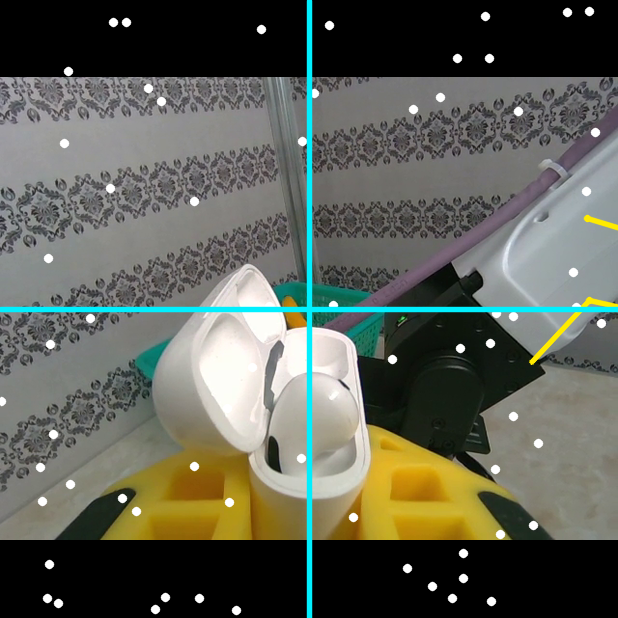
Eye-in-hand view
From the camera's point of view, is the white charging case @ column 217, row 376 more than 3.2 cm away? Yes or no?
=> Yes.
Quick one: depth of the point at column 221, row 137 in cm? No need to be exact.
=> 66 cm.
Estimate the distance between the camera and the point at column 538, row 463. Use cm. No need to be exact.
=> 41 cm.
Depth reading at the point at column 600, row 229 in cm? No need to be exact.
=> 15 cm.
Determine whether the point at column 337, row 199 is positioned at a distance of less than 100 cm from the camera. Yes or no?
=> Yes.
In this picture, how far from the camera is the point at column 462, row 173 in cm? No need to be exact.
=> 60 cm.
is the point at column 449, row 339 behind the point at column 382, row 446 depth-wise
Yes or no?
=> Yes.
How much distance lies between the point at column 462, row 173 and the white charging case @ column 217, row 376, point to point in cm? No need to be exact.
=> 64 cm.
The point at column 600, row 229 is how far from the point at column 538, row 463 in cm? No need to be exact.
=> 36 cm.
